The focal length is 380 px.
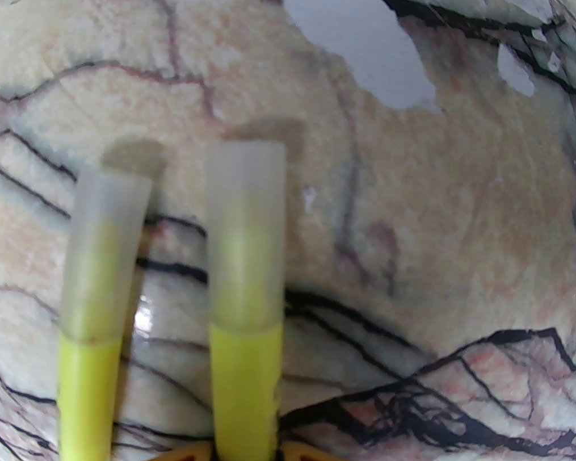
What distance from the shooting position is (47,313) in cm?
7.9

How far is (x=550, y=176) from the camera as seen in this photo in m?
0.085

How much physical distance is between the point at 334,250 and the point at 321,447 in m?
0.056

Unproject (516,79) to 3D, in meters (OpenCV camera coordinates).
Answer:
(0.061, -0.040, 0.080)

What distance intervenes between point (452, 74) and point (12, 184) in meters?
0.108

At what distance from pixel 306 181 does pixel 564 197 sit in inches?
3.07

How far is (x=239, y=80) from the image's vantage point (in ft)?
0.245

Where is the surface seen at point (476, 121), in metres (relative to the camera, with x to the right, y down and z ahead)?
(0.046, -0.026, 0.081)

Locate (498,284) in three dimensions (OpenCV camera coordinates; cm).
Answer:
(5.6, 1.4, 8.9)

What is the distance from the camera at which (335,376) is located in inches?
3.47

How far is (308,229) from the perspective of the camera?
8.1 centimetres

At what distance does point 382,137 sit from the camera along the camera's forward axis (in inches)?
3.13

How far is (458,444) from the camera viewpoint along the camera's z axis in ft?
0.320

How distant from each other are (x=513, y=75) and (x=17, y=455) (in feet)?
0.627

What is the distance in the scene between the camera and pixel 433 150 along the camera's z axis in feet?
0.266

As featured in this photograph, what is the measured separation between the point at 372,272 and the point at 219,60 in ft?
0.187

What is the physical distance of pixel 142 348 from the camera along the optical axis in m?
0.083

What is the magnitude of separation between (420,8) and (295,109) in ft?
0.137
